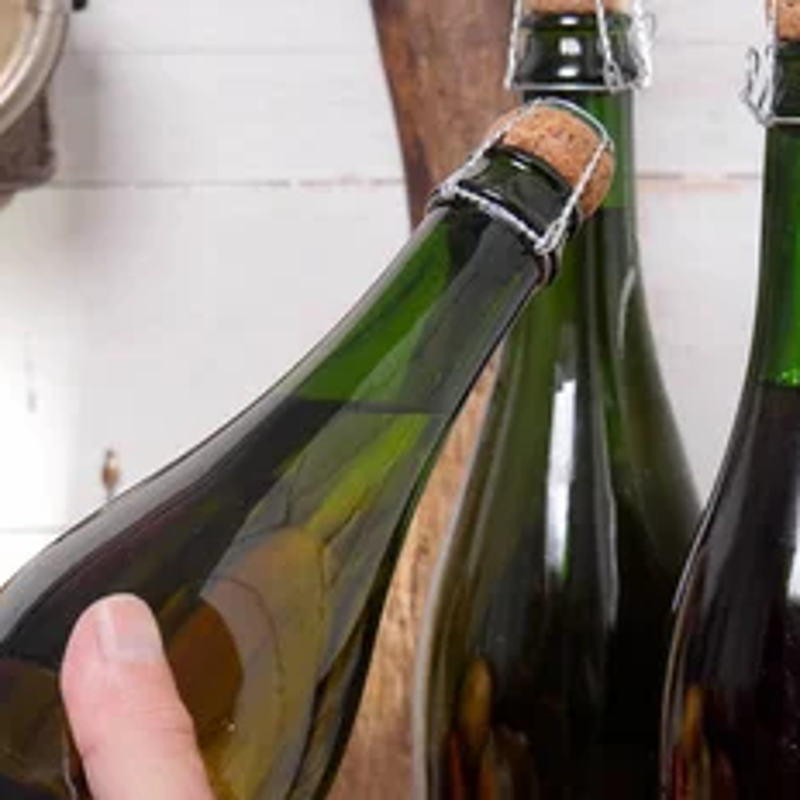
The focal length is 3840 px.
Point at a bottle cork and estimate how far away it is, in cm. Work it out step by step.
Pixel: (560, 146)
Opposite edges: (505, 118), (608, 181)
Size in pixels = √((608 - 505)² + (181 - 118)²) = 121 px
Actual size ≈ 2.8 cm
Depth = focal length · actual size / size in pixels = 3840 · 2.8 / 121 = 88.9 cm
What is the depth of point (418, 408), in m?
0.945
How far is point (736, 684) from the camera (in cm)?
100.1
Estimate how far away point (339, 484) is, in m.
0.929
